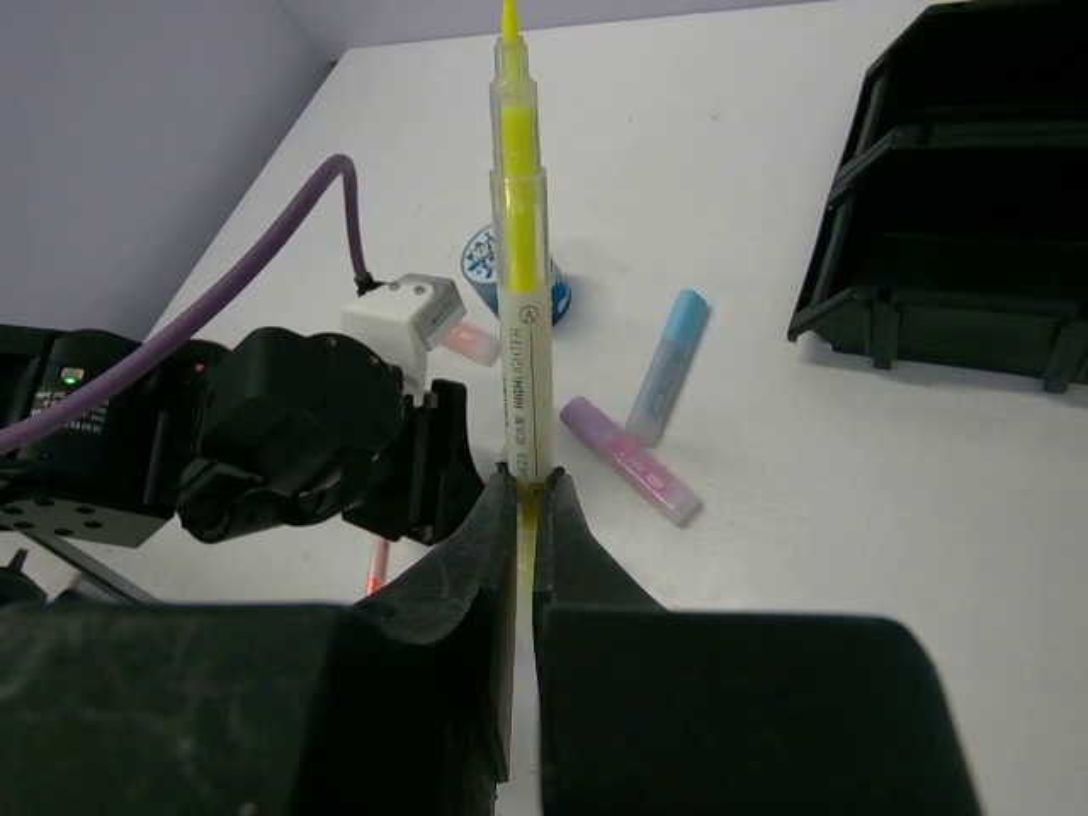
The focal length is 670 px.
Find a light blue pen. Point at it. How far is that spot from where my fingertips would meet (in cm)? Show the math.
Where the fingertips would meet: pixel (532, 489), depth ≈ 14.9 cm
Light blue pen: pixel (689, 315), depth ≈ 47.1 cm
Forward = object depth − fingertip depth = 47.1 − 14.9 = 32.2 cm
Right of the fingertips ≈ 9.8 cm
Down from the fingertips ≈ -8.1 cm
Straight-line distance = √(forward² + right² + down²) = √(32.2² + 9.8² + (-8.1)²) = 34.6 cm
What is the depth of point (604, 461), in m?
0.456
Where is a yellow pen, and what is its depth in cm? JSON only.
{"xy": [519, 186], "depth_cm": 11.0}
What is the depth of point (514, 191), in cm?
11.0
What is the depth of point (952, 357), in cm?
38.9
